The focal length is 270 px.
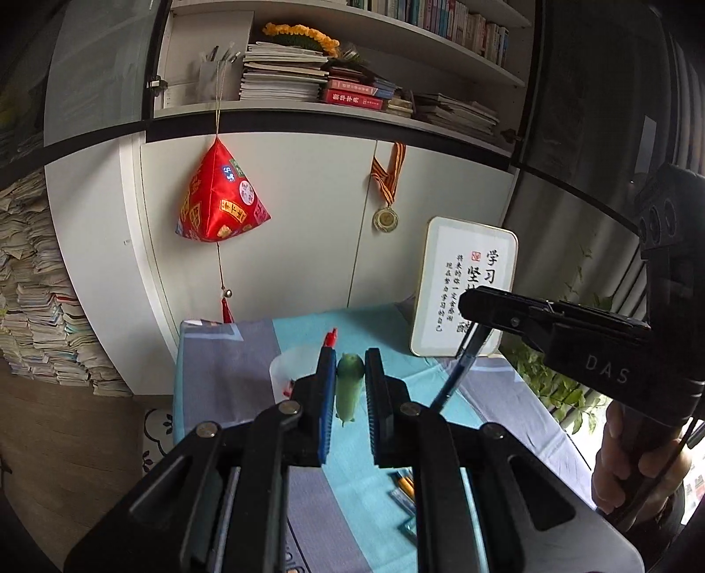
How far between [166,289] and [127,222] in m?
0.228

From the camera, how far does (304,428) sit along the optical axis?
0.074 metres

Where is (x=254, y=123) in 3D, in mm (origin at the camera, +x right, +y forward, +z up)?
(-201, 447, 333)

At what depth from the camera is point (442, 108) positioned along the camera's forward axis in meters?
0.660

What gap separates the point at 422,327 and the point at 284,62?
613 millimetres

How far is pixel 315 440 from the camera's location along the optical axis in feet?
0.226

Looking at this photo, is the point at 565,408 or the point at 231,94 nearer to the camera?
the point at 231,94

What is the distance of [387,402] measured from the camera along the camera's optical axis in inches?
3.26

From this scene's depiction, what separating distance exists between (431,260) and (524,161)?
0.637m

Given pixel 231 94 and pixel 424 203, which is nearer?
pixel 231 94

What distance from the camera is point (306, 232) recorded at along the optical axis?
2.055 feet

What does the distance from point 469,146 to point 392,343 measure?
589 mm

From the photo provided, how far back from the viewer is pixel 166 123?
37.1cm

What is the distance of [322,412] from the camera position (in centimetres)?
7.9

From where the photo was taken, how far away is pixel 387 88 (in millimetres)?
621

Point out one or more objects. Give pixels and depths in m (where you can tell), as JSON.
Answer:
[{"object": "red pouch", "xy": [220, 198], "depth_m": 0.391}, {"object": "red pen", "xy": [328, 339]}, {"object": "dark pen", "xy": [454, 375]}, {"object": "pale green pen", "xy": [350, 390], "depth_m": 0.128}, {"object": "medal", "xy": [386, 217], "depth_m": 0.662}, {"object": "translucent cup", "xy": [284, 369]}]

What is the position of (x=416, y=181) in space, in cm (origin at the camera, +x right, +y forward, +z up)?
(16.0, 64.0, 27.1)

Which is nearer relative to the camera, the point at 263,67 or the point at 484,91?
the point at 263,67
